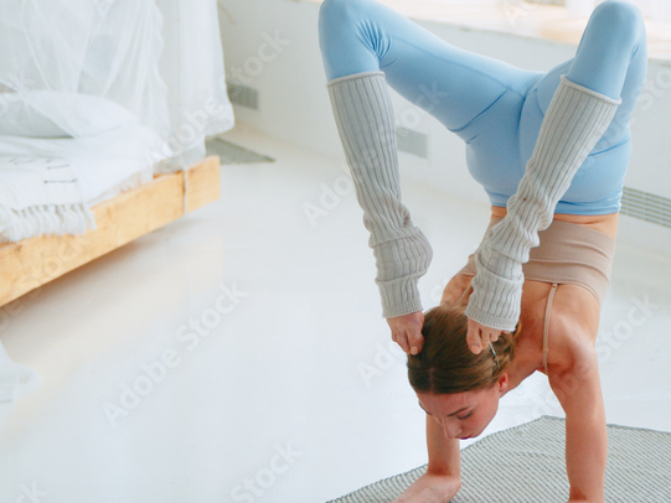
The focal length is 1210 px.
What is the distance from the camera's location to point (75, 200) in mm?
3485

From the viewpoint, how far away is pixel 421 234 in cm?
193

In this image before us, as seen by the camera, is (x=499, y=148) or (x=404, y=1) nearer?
(x=499, y=148)

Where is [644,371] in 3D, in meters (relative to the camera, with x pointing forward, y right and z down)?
(3.02, 0.77, 0.30)

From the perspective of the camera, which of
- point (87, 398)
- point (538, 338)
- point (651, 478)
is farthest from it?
point (87, 398)

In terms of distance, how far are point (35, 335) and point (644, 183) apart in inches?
79.8

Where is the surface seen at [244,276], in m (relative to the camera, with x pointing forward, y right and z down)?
(3.85, -0.29, 0.08)

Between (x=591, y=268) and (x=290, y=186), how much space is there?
9.95 ft

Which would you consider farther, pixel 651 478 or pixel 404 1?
pixel 404 1

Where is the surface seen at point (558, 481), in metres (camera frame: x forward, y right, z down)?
(2.39, 0.44, 0.45)

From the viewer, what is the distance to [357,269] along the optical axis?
3.90 metres

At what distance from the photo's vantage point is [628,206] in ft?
13.5

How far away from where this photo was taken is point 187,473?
2.47 m

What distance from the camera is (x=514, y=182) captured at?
2114 millimetres

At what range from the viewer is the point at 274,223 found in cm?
447

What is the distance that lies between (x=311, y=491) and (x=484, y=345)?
682mm

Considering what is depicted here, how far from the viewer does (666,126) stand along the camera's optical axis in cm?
387

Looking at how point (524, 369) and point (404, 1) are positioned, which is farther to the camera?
point (404, 1)

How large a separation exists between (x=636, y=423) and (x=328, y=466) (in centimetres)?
72

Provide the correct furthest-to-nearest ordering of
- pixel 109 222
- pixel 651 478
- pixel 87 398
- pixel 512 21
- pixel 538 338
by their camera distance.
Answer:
pixel 512 21
pixel 109 222
pixel 87 398
pixel 651 478
pixel 538 338

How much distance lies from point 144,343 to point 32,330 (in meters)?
0.35

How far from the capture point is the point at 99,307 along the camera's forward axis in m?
3.55

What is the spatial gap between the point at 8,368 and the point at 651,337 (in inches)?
66.0
